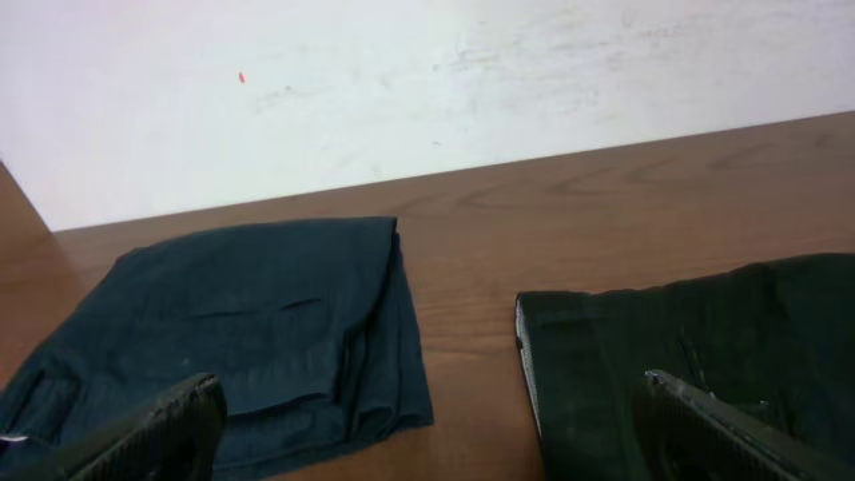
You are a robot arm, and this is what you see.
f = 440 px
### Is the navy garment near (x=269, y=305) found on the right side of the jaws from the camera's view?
no

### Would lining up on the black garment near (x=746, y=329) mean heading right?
yes

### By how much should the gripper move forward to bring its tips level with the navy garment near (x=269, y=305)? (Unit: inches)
7.6 inches

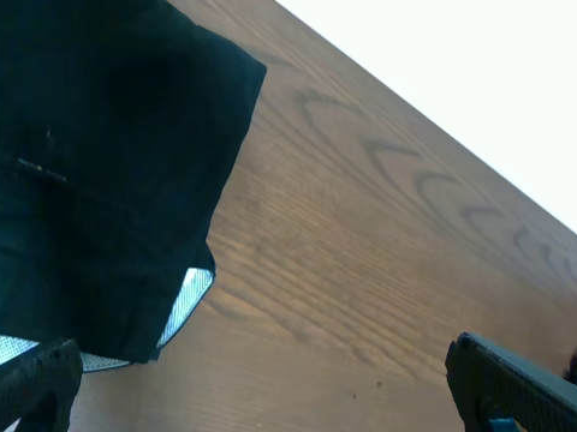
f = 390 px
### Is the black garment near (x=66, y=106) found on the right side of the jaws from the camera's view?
no

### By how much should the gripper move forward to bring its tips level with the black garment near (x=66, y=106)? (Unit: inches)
6.9 inches

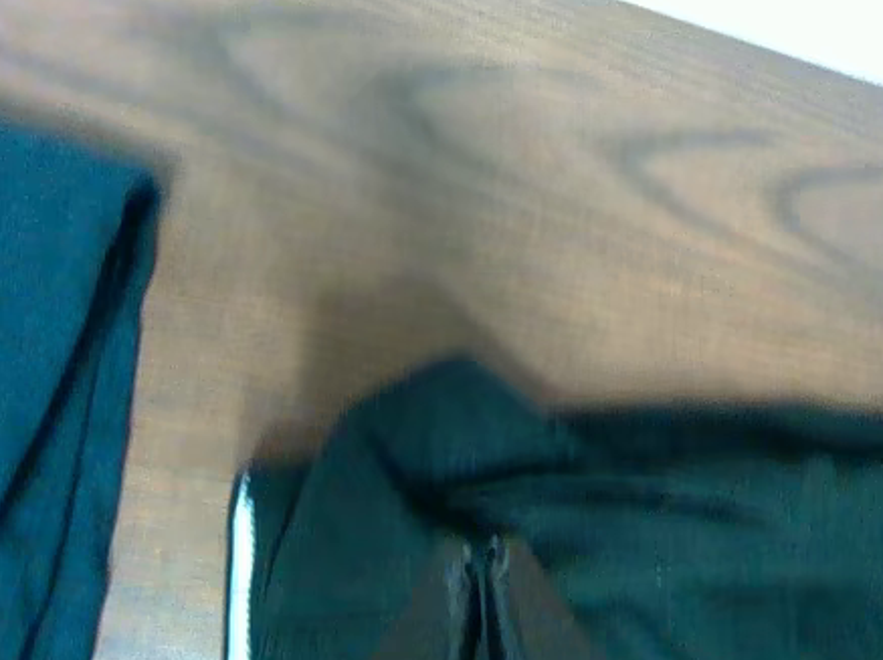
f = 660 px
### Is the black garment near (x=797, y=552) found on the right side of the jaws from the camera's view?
yes

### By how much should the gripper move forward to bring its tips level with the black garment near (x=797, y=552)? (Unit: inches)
5.7 inches

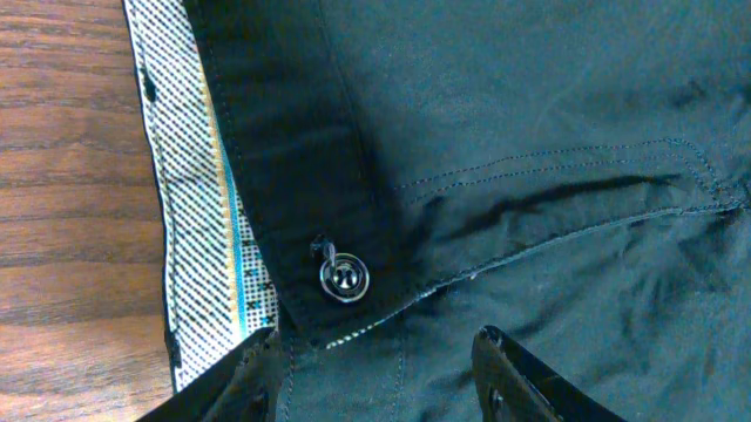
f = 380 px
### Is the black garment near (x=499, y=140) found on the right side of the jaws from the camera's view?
yes

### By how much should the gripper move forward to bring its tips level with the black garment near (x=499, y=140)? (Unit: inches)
3.0 inches

